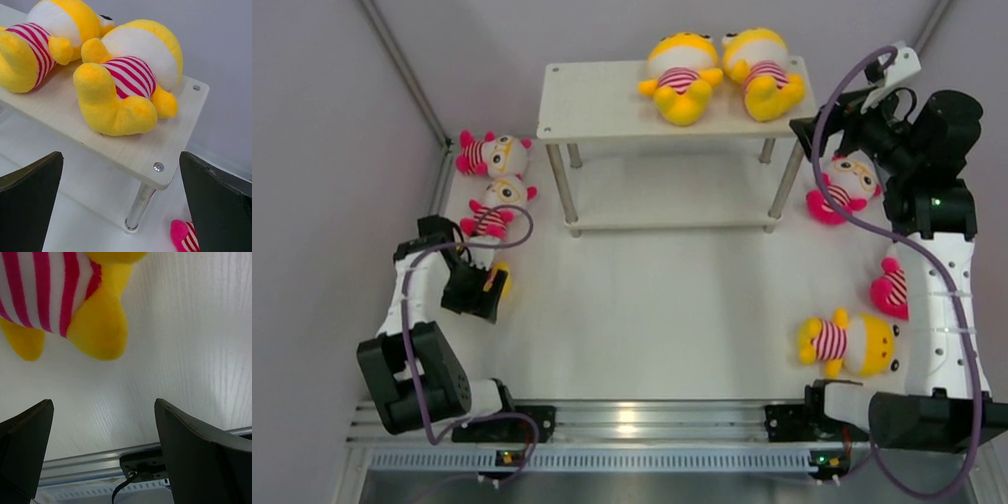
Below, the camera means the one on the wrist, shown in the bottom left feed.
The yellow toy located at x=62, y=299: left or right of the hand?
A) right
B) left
B)

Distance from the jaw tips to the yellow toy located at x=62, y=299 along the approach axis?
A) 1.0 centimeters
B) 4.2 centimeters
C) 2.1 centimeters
A)

